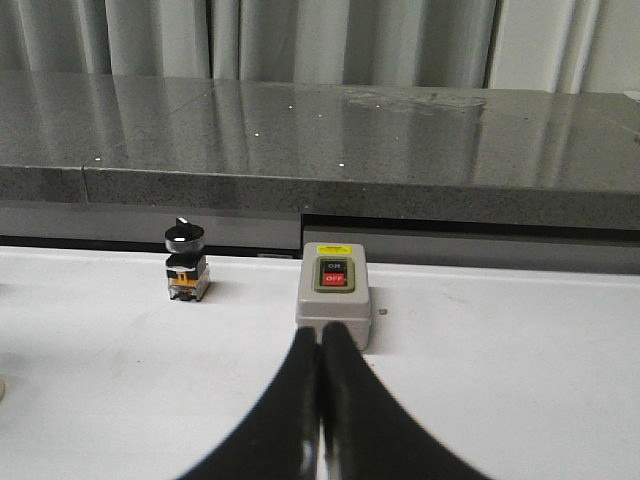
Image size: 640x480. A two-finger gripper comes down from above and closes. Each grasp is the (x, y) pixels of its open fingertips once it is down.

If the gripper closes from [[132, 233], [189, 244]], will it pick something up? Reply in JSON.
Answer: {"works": false, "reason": "finger_hits_object"}

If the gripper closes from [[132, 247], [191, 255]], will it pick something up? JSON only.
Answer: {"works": false, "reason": "finger_hits_object"}

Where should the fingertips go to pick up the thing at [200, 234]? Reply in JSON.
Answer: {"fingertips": [[154, 253], [214, 257]]}

